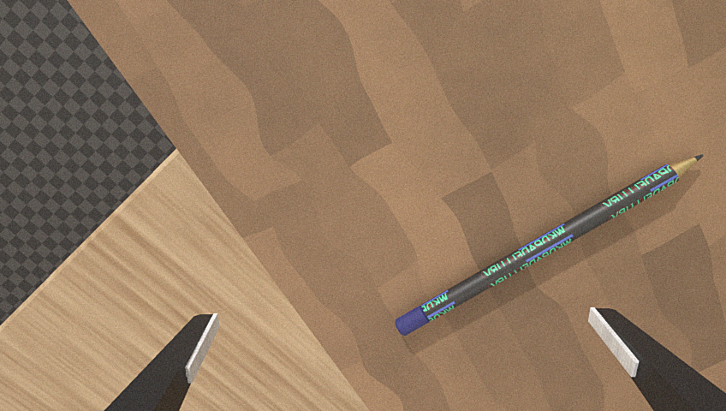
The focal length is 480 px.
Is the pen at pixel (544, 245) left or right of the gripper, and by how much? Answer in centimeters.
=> 6.4 cm right
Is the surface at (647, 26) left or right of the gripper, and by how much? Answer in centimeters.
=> 9.5 cm right
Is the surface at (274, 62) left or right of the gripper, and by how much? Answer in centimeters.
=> 4.5 cm left
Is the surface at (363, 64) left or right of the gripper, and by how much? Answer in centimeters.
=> 1.2 cm left
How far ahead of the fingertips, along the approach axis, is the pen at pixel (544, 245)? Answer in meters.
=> 0.062 m
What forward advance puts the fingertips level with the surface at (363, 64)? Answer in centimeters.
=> 7.0 cm
